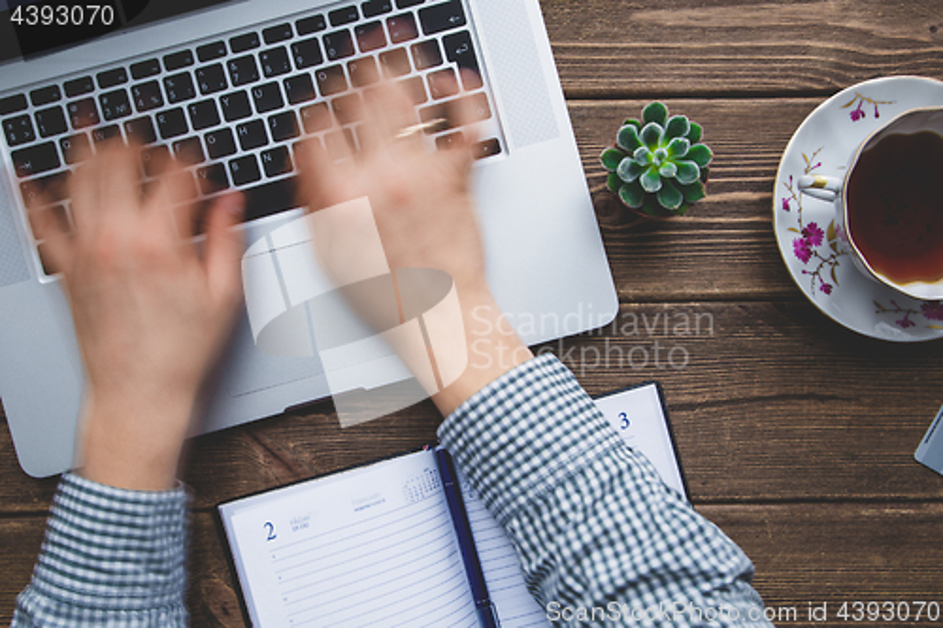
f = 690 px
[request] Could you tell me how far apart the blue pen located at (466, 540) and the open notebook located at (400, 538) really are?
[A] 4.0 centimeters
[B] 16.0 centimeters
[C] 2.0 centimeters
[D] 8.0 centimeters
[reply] [A]
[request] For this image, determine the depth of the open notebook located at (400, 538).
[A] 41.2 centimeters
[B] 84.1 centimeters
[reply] [A]
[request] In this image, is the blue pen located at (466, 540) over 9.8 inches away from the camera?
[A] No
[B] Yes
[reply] [B]
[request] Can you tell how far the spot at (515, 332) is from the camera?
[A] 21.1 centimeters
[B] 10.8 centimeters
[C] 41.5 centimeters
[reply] [C]
